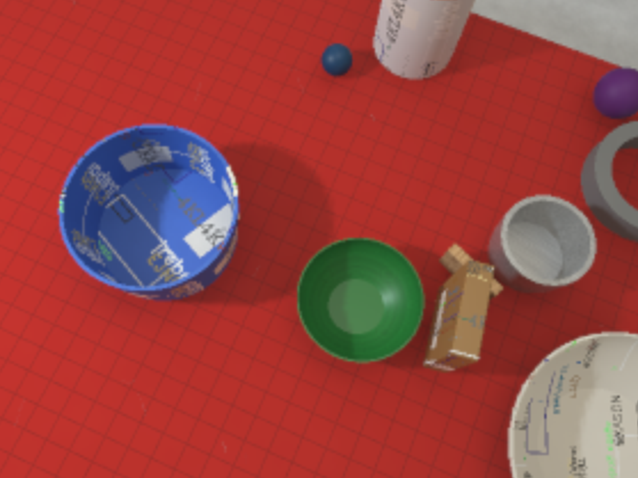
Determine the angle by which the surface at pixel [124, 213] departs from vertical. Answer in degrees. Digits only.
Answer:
90
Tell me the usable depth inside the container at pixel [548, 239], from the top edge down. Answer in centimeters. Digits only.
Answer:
4
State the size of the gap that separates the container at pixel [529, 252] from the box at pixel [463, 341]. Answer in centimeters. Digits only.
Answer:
3
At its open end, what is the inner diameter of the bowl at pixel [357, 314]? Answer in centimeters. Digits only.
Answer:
9
